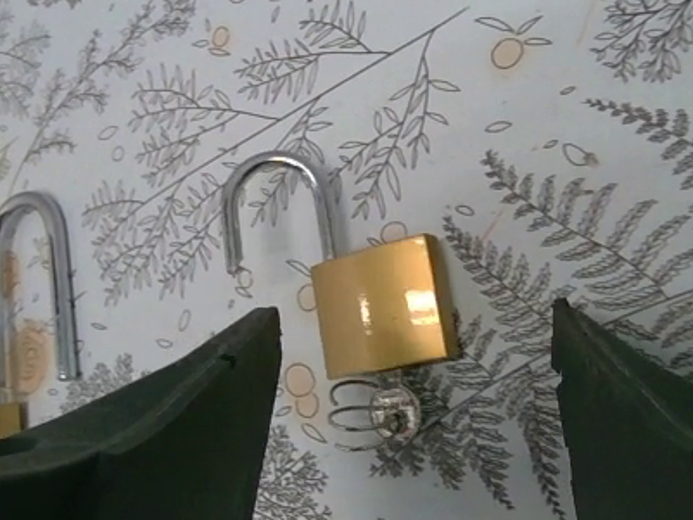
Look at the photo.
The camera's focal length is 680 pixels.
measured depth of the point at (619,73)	0.150 m
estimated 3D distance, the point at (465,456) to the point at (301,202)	0.087 m
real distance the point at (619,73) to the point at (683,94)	0.016 m
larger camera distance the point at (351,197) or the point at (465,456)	The point at (351,197)
